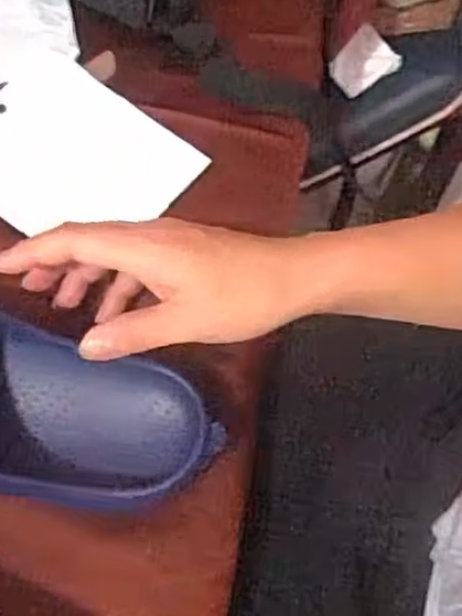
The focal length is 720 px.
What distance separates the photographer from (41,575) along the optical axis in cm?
39.8

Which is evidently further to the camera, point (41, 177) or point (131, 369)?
point (41, 177)

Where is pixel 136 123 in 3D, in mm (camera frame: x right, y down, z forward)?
(-66, -127, 487)

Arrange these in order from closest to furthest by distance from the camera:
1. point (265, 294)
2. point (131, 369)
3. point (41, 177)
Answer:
1. point (265, 294)
2. point (131, 369)
3. point (41, 177)

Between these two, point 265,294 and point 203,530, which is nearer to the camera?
point 265,294

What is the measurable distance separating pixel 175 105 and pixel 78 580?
30.6 cm

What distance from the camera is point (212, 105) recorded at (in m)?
0.494

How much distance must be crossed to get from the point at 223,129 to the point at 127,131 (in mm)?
66

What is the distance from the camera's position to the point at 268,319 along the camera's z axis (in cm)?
36.3

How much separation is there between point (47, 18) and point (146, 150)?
138mm

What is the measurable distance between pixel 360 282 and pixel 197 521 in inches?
6.62

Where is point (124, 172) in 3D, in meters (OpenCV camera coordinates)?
(-0.072, -0.091, 0.474)

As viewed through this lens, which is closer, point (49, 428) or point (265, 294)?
point (265, 294)

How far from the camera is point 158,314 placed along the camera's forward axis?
368 millimetres

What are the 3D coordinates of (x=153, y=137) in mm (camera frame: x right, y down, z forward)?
(-53, -117, 482)

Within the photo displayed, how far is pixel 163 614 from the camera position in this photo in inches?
15.71

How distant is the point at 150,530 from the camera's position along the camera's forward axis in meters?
0.419

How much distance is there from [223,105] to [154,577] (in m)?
0.304

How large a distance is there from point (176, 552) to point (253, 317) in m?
0.149

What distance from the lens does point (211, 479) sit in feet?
1.415

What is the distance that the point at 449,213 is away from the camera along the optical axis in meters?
0.403

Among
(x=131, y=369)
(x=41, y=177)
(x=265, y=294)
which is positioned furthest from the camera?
(x=41, y=177)

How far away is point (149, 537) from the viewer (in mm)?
418
